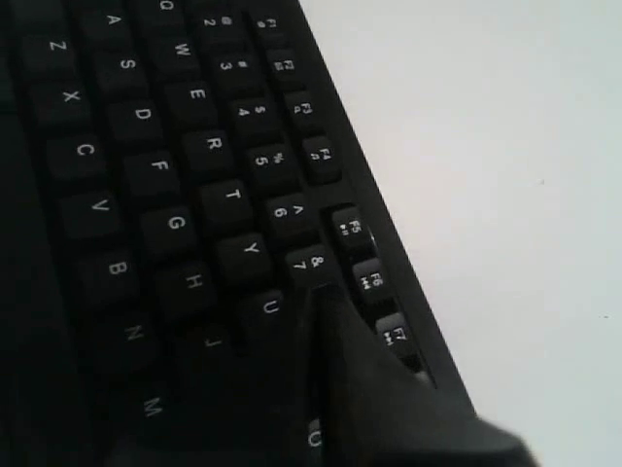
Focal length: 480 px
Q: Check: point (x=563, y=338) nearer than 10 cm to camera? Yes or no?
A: No.
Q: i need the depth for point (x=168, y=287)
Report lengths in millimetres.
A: It's roughly 138 mm from the lens.
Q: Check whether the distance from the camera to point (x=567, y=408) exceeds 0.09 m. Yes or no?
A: Yes.
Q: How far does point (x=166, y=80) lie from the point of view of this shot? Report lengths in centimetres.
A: I'd say 16.3 cm.
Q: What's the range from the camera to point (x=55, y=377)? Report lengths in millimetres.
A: That's 121 mm.
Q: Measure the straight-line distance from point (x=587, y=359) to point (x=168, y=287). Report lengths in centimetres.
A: Around 18.0 cm.
